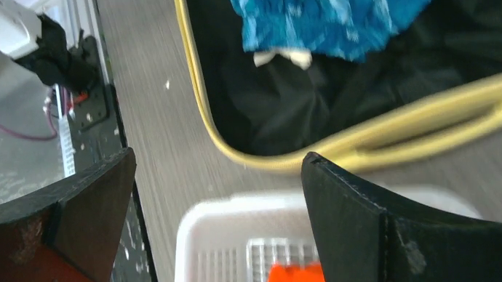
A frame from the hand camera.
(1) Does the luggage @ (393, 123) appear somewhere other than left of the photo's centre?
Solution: yes
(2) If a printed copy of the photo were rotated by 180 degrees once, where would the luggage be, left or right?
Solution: left
